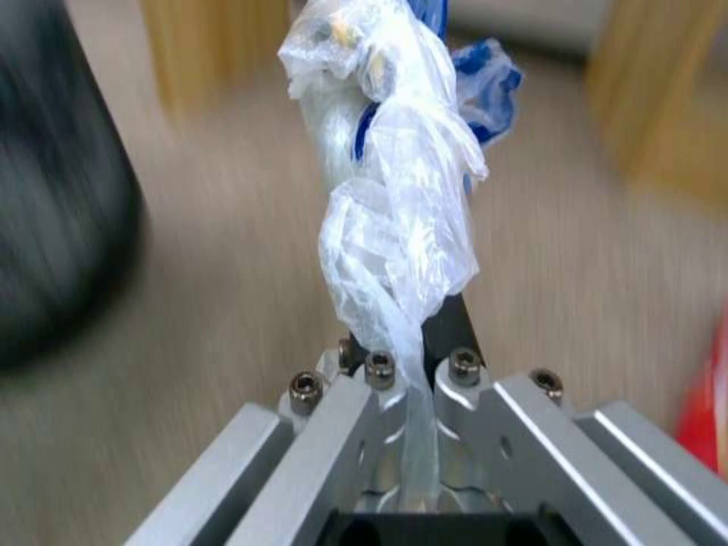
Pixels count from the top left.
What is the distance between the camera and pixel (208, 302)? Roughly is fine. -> About 7 inches.
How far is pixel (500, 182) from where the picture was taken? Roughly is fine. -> About 11 inches.
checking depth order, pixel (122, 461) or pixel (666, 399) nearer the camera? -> Pixel (122, 461).
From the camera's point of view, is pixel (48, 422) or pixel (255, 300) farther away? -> Pixel (255, 300).
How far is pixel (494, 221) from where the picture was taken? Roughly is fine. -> About 10 inches.
